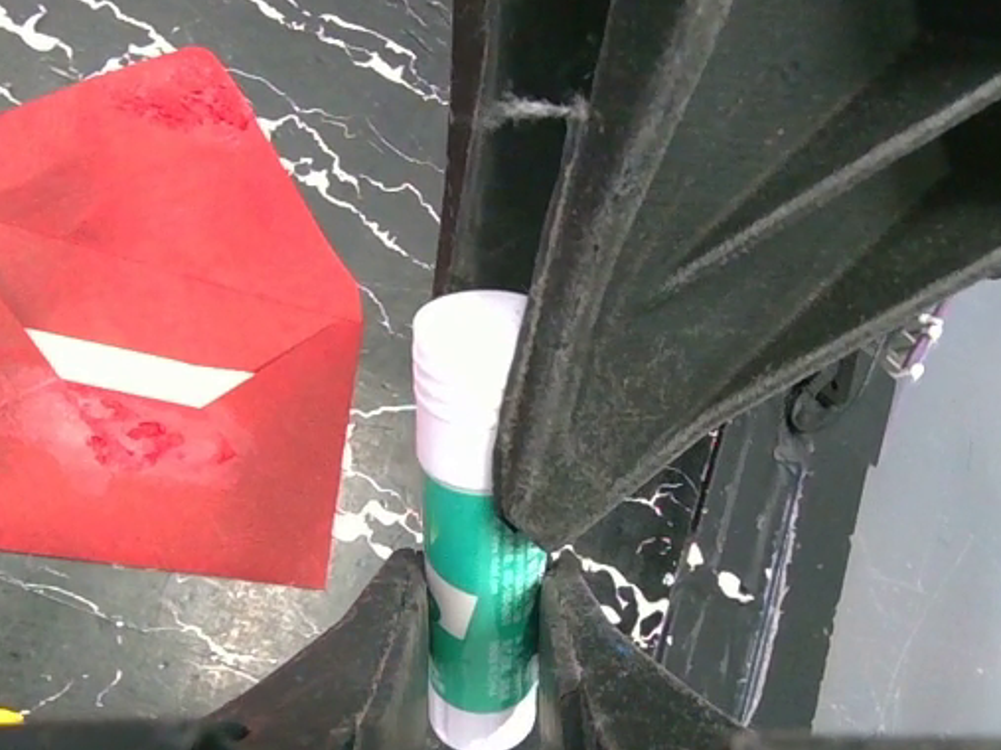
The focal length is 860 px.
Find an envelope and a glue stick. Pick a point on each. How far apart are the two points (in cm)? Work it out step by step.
Envelope: at (103, 368), depth ≈ 29.9 cm
Glue stick: at (486, 565), depth ≈ 12.2 cm
Gap across the image ≈ 14.5 cm
Depth gap = 29.9 − 12.2 = 17.7 cm
Distance = √(gap across the image² + depth gap²) = √(14.5² + 17.7²) = 22.9 cm
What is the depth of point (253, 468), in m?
0.32
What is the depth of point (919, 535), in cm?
55.4
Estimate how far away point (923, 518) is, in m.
0.56
